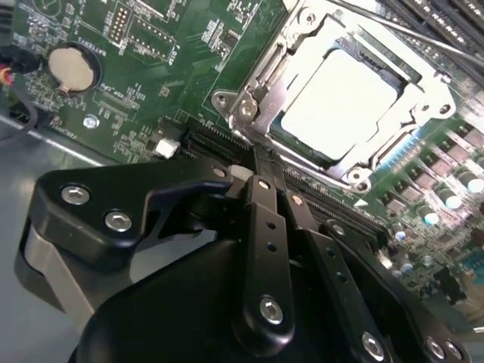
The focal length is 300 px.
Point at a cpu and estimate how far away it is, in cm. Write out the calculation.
Position in the image: (336, 102)
Edge pixels: (311, 147), (370, 69)
Apparent size = √((370 - 311)² + (147 - 69)²) = 98 px
Real size ≈ 4.3 cm
Depth = focal length · real size / apparent size = 300 · 4.3 / 98 = 13.2 cm
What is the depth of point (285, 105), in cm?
14.1
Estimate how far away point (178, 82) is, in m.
0.14
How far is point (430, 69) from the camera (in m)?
0.13
